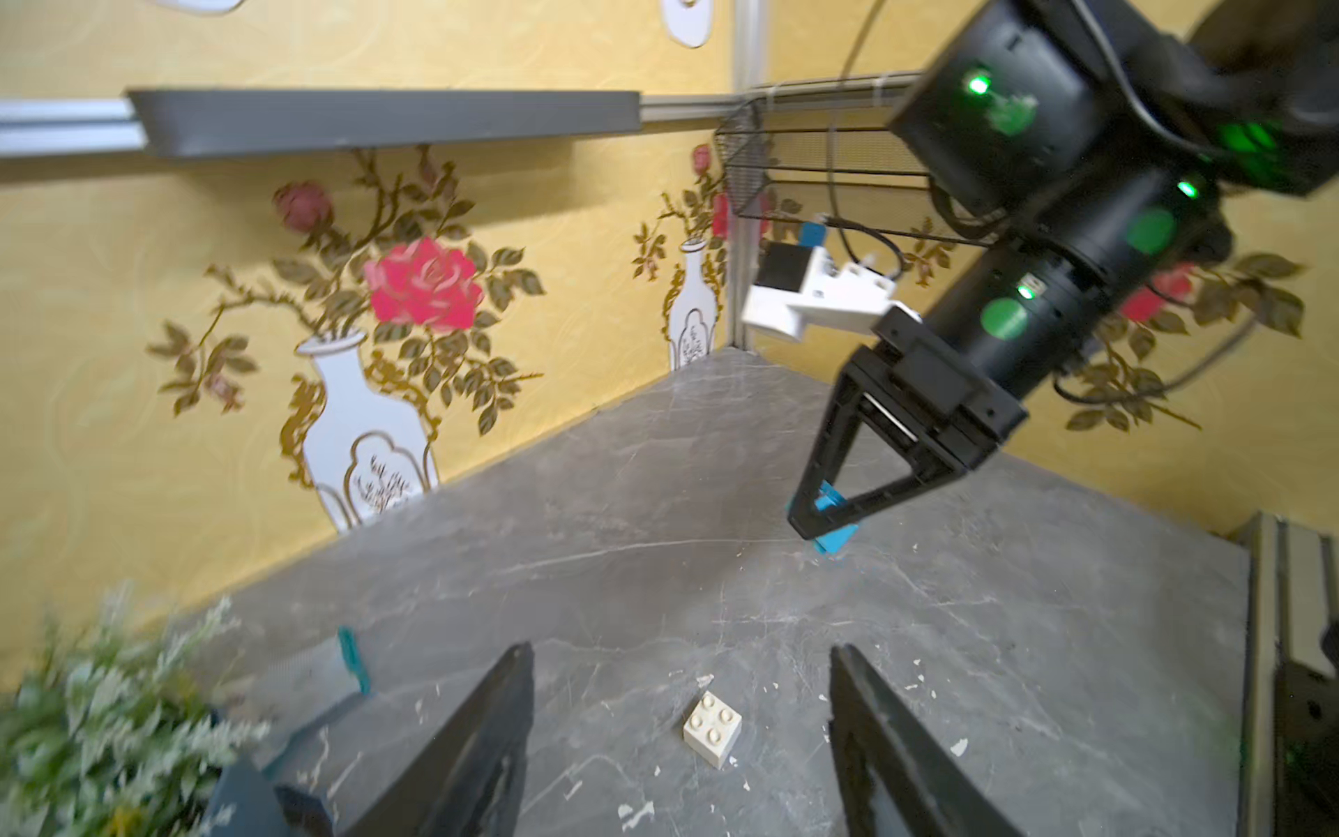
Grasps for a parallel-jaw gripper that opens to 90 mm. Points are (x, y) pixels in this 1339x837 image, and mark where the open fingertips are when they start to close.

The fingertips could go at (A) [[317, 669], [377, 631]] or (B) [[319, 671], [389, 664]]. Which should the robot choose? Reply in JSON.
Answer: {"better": "A", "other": "slips"}

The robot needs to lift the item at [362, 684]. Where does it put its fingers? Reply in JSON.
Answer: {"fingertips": [[314, 695], [391, 643]]}

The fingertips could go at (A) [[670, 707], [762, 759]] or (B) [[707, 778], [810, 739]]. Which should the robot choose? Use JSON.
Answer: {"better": "A", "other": "slips"}

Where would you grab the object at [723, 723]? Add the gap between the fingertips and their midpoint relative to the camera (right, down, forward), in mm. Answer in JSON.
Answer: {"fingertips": [[684, 711], [744, 760]], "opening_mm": 53, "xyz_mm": [30, 228, 347]}

